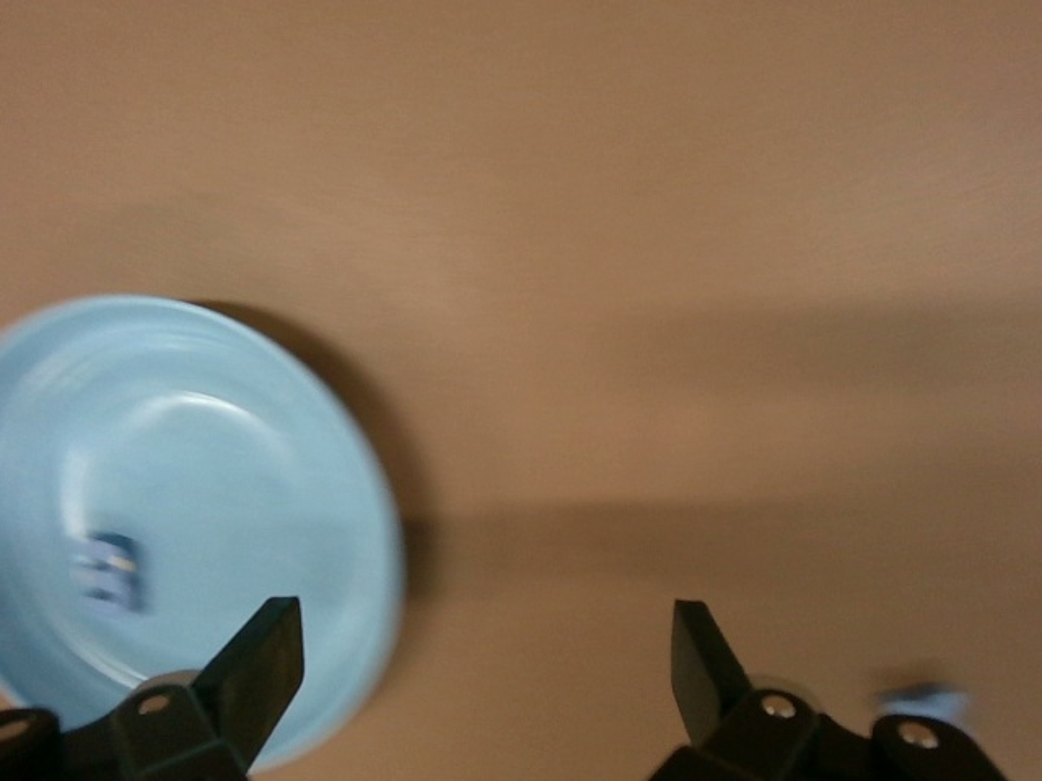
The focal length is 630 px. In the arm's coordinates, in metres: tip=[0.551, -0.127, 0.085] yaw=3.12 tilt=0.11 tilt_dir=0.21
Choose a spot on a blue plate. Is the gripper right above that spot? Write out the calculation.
Blue plate: pixel (179, 519)
Spot straight below the gripper: (526, 524)
Gap right in the picture: about -0.148 m
Gap up in the picture: about 0.002 m
Picture right, in the arm's axes = (cos(yaw), sin(yaw)) = (cos(3.12), sin(3.12)) = (-1.000, 0.022)
Picture up, in the arm's axes = (-sin(yaw), cos(yaw)) = (-0.022, -1.000)
Move = gap right * picture right + gap up * picture up = -0.148 * (-1.000, 0.022) + 0.002 * (-0.022, -1.000) = (0.148, -0.005) m
Target = tip + move = (0.551, -0.127) + (0.148, -0.005) = (0.699, -0.132) m
Length of the move = sqrt(0.148^2 + (-0.005)^2) = 0.148 m
Lined up (within 0.02 m)? 0.148 >= 0.02, so no
